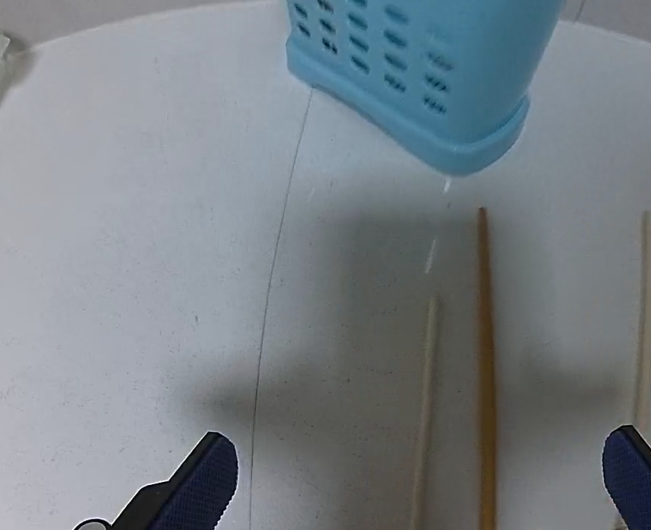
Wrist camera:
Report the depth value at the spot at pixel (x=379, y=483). I'd say 17.8 cm.
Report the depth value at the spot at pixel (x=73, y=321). I'd say 22.8 cm.
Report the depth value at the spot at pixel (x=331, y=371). I'd say 20.2 cm.
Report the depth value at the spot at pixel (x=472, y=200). I'd say 23.7 cm.
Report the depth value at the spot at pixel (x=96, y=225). I'd say 25.5 cm.
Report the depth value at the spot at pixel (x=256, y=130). I'd say 27.3 cm.
